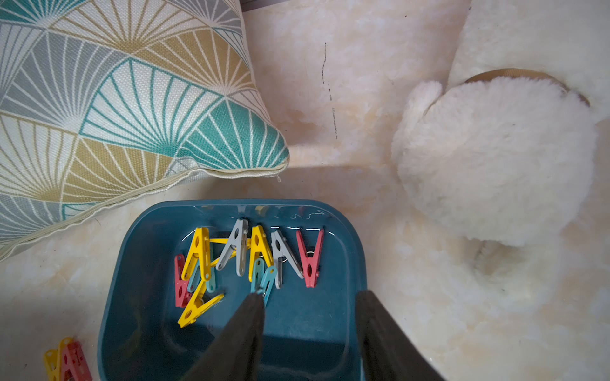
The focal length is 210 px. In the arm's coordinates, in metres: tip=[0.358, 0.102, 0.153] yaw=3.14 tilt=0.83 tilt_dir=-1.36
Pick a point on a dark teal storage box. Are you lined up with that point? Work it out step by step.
Dark teal storage box: at (145, 348)
Spot straight below the gripper: (338, 286)
Gap right in the image ≈ -0.202 m
Gap up in the image ≈ -0.057 m
Image right, in the arm's axes = (cos(yaw), sin(yaw)) = (cos(3.14), sin(3.14)) = (-1.000, 0.002)
Image up, in the arm's axes = (-sin(yaw), cos(yaw)) = (-0.002, -1.000)
Move = gap right × image right + gap up × image up = -0.202 × (-1.000, 0.002) + (-0.057) × (-0.002, -1.000) = (0.202, 0.057) m
Goal = tip + move = (0.358, 0.102) + (0.202, 0.057) = (0.560, 0.159) m
Distance to move = √(0.202² + 0.057²) = 0.210 m
Lined up (within 0.02 m)? 0.210 ≥ 0.02, so no
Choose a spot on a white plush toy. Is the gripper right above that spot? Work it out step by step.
White plush toy: at (494, 143)
Spot straight below the gripper: (338, 286)
Gap right in the image ≈ 0.111 m
Gap up in the image ≈ 0.086 m
Image right, in the arm's axes = (cos(yaw), sin(yaw)) = (cos(3.14), sin(3.14)) = (-1.000, 0.002)
Image up, in the arm's axes = (-sin(yaw), cos(yaw)) = (-0.002, -1.000)
Move = gap right × image right + gap up × image up = 0.111 × (-1.000, 0.002) + 0.086 × (-0.002, -1.000) = (-0.111, -0.086) m
Goal = tip + move = (0.358, 0.102) + (-0.111, -0.086) = (0.247, 0.016) m
Distance to move = √((-0.111)² + (-0.086)²) = 0.140 m
Lined up (within 0.02 m)? 0.140 ≥ 0.02, so no
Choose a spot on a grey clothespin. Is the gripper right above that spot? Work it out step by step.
Grey clothespin: at (282, 251)
Spot straight below the gripper: (338, 286)
Gap right in the image ≈ -0.058 m
Gap up in the image ≈ 0.033 m
Image right, in the arm's axes = (cos(yaw), sin(yaw)) = (cos(3.14), sin(3.14)) = (-1.000, 0.002)
Image up, in the arm's axes = (-sin(yaw), cos(yaw)) = (-0.002, -1.000)
Move = gap right × image right + gap up × image up = -0.058 × (-1.000, 0.002) + 0.033 × (-0.002, -1.000) = (0.058, -0.033) m
Goal = tip + move = (0.358, 0.102) + (0.058, -0.033) = (0.416, 0.069) m
Distance to move = √(0.058² + (-0.033)²) = 0.067 m
Lined up (within 0.02 m)? 0.067 ≥ 0.02, so no
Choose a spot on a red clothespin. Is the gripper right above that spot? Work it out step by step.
Red clothespin: at (183, 295)
Spot straight below the gripper: (338, 286)
Gap right in the image ≈ -0.180 m
Gap up in the image ≈ -0.011 m
Image right, in the arm's axes = (cos(yaw), sin(yaw)) = (cos(3.14), sin(3.14)) = (-1.000, 0.002)
Image up, in the arm's axes = (-sin(yaw), cos(yaw)) = (-0.002, -1.000)
Move = gap right × image right + gap up × image up = -0.180 × (-1.000, 0.002) + (-0.011) × (-0.002, -1.000) = (0.180, 0.011) m
Goal = tip + move = (0.358, 0.102) + (0.180, 0.011) = (0.538, 0.113) m
Distance to move = √(0.180² + 0.011²) = 0.180 m
Lined up (within 0.02 m)? 0.180 ≥ 0.02, so no
